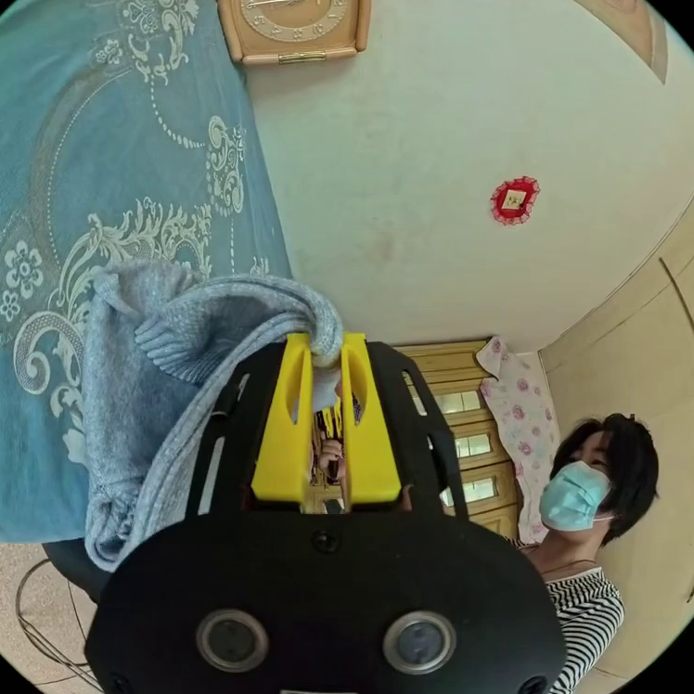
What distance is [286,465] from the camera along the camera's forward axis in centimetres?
6.7

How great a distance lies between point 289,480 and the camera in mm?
64

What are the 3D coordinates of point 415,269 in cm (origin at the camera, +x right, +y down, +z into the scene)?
(29.0, -32.2, 104.5)

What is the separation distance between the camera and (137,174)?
0.496ft

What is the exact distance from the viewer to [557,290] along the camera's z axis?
1.205 m

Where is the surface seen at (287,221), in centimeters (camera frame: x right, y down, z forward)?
(-18.8, -40.5, 76.2)

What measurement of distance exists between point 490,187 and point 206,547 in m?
0.978

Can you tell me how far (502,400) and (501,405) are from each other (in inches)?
1.50

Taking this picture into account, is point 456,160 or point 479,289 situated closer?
point 456,160

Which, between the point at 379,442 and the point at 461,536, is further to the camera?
the point at 379,442

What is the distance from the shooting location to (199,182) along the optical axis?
26.9 cm

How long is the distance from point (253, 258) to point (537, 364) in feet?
8.331

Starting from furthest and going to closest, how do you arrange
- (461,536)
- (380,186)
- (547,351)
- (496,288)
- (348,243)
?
(547,351), (496,288), (348,243), (380,186), (461,536)

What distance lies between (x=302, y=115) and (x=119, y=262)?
0.587 m

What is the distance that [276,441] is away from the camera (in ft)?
0.240

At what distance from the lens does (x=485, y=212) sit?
76.8cm

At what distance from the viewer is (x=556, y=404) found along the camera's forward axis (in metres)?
1.859

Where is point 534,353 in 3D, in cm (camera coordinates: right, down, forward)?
(177.7, 6.5, 210.0)

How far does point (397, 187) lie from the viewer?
2.253 feet

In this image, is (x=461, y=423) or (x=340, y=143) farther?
(x=461, y=423)

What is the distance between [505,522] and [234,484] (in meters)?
1.806

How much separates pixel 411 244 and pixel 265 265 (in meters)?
0.566

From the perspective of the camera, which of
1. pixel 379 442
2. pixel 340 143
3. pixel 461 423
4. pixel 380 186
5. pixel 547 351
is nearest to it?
pixel 379 442
